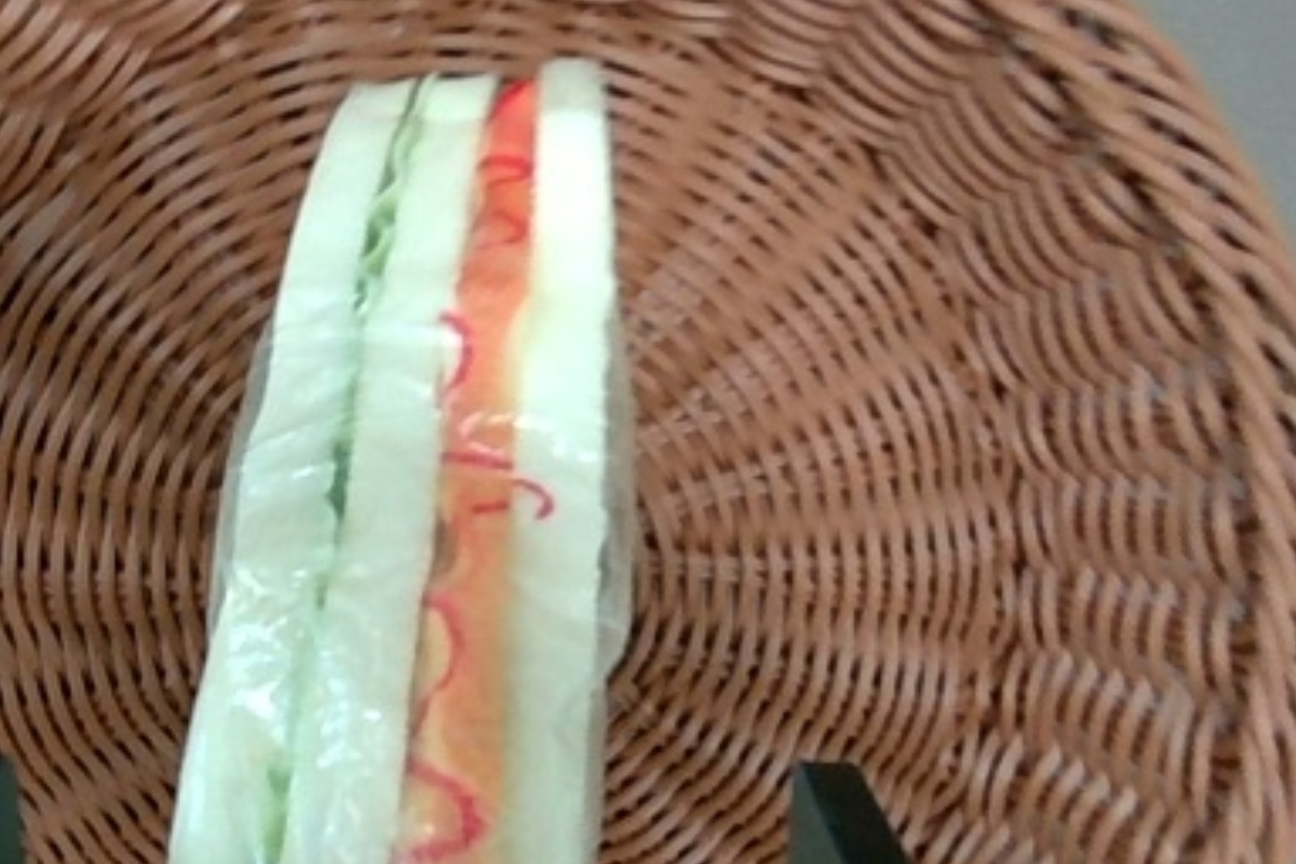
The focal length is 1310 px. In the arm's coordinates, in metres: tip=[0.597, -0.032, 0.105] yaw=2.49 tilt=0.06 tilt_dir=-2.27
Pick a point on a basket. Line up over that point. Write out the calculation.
Basket: at (993, 464)
Going straight down, the gripper lands at: (415, 780)
Error right in the image ≈ 0.108 m
Error up in the image ≈ 0.020 m
Image right, in the arm's axes = (cos(yaw), sin(yaw)) = (cos(2.49), sin(2.49)) = (-0.795, 0.606)
Image up, in the arm's axes = (-sin(yaw), cos(yaw)) = (-0.606, -0.795)
Move = error right × image right + error up × image up = 0.108 × (-0.795, 0.606) + 0.020 × (-0.606, -0.795) = (-0.098, 0.050) m
Target = tip + move = (0.597, -0.032) + (-0.098, 0.050) = (0.499, 0.018) m
Length of the move = √((-0.098)² + 0.050²) = 0.110 m
Lined up to begin with (within 0.02 m)? 0.110 ≥ 0.02, so no
